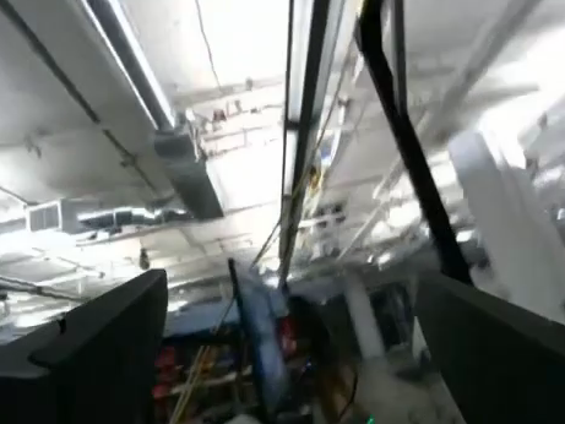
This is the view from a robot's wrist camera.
how far is it point column 501, row 368 to point column 83, row 351
Measure in mm. Roughly is fine. Digits only.

75

Who's farther from the camera here, point column 150, row 308 or point column 83, row 351?

point column 150, row 308

Depth to point column 523, row 332, please. Measure in mm. Roughly is fine. Digits only.

72

If I'm looking through this camera, how far away is point column 88, row 408 (mm)? Roughly is fine. Digits only.

64

depth from camera for point column 501, row 368
Measure in mm. Roughly is fine. Digits only.

76

Please tell me the depth of point column 446, row 325 as seen from the camera. Measure in mm. Roughly is fine. Digits only.

93

Point column 499, row 384 — depth (mm)? Roughly is fine. Digits only.

77

